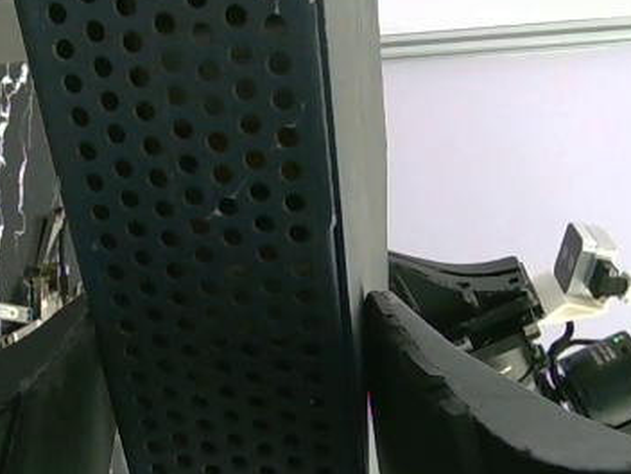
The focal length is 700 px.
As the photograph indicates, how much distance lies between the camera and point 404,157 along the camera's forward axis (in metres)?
1.018

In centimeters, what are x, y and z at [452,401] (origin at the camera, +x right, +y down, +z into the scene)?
(1.7, 2.0, 9.0)

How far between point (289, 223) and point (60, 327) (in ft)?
0.136

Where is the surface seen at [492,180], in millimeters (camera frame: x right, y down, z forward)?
(247, -81, 1010)

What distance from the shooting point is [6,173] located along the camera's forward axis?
1.913 ft

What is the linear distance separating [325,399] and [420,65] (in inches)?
38.15

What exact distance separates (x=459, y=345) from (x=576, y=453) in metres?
0.429

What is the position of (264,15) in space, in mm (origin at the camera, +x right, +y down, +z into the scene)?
(-6, -28, 87)

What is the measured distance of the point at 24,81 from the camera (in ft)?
2.033

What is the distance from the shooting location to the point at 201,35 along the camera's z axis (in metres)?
0.089

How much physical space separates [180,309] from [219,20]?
45 millimetres

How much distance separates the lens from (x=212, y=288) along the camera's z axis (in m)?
0.106

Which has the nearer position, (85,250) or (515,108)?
(85,250)

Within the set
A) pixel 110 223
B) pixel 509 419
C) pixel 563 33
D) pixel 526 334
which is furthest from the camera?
pixel 563 33

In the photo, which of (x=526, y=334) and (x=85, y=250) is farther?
(x=526, y=334)

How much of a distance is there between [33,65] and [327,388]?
65mm

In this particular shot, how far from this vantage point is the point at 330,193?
0.318 ft

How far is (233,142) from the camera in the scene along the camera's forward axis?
0.095 meters

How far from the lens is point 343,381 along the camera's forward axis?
0.110 m

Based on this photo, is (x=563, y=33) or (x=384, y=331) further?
(x=563, y=33)

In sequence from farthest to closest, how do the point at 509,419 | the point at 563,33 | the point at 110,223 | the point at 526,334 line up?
the point at 563,33 > the point at 526,334 > the point at 110,223 > the point at 509,419

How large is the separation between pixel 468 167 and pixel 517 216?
9.5 centimetres

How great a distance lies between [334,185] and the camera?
9.7 cm
